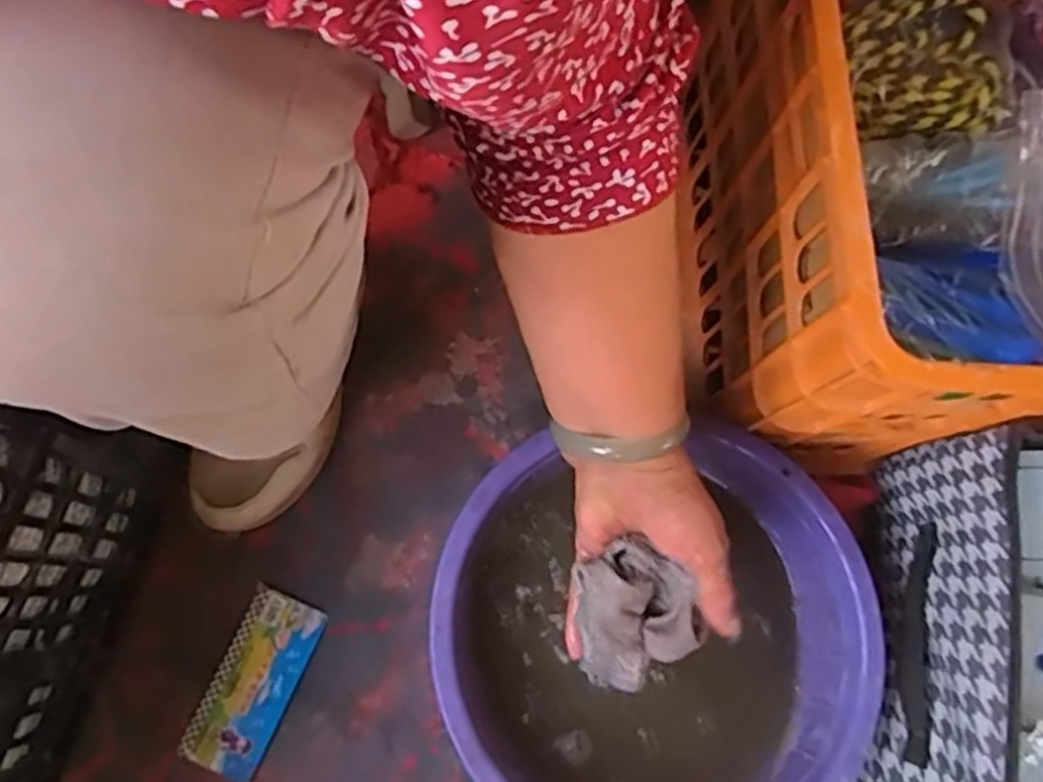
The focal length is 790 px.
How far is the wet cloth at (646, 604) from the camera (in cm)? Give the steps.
Opposite edges: (634, 534), (634, 692)
Real span ≈ 9.0 cm
Span in the image = 692 - 534 = 158 px
Distance = focal length × real span / span in the image = 790 × 9.0 / 158 = 45.0 cm
